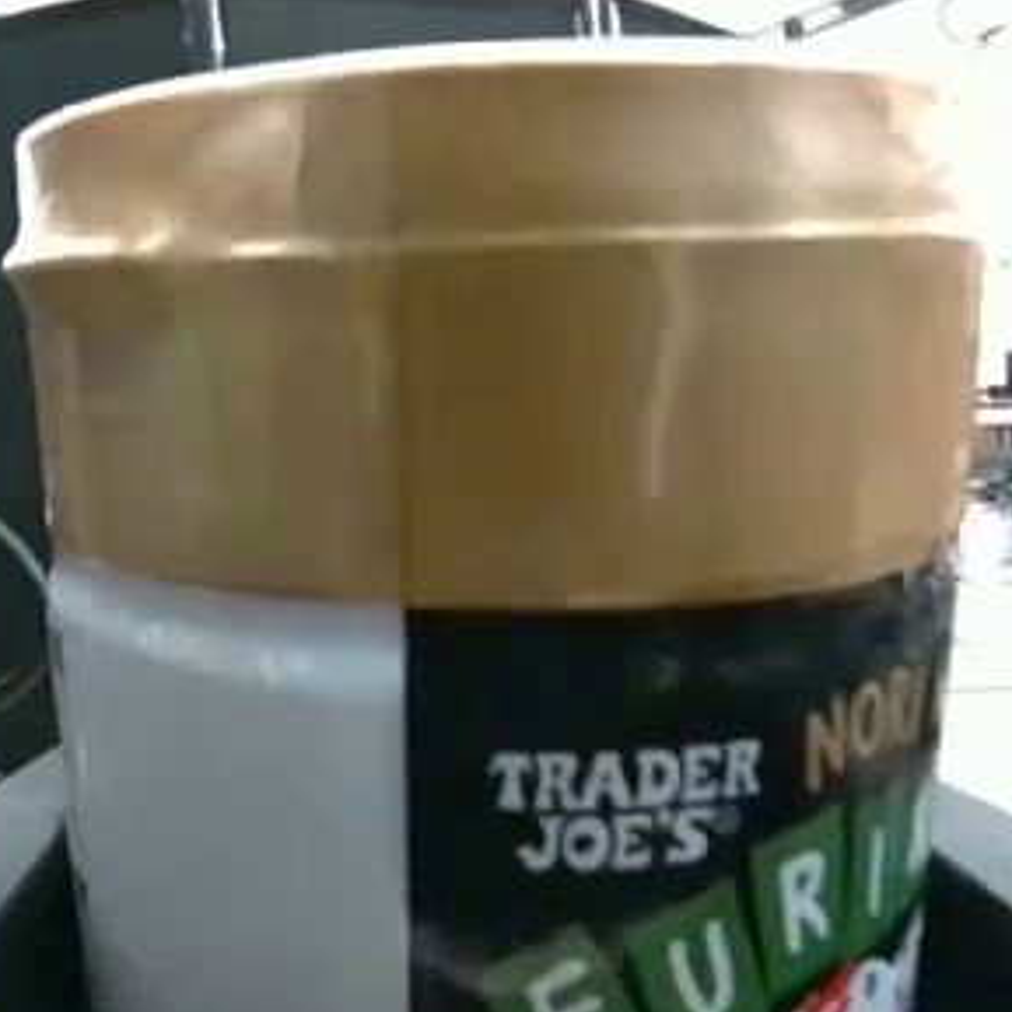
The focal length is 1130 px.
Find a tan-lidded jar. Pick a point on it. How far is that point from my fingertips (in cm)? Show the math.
Where the fingertips would meet: at (455, 766), depth ≈ 10.9 cm
Tan-lidded jar: at (502, 316), depth ≈ 5.3 cm
Forward = object depth - fingertip depth = 5.3 - 10.9 = -5.6 cm
Right of the fingertips ≈ -0.3 cm
Down from the fingertips ≈ -3.0 cm
Total distance = √(forward² + right² + down²) = √((-5.6)² + (-0.3)² + (-3.0)²) = 6.4 cm
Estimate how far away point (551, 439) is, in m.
0.05
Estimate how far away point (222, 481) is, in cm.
5.9
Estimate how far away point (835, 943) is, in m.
0.06
